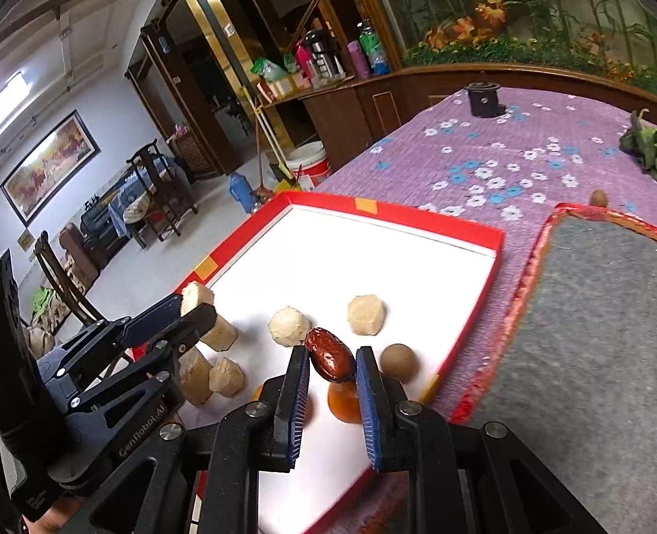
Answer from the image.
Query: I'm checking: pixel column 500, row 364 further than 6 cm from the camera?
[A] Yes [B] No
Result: [A]
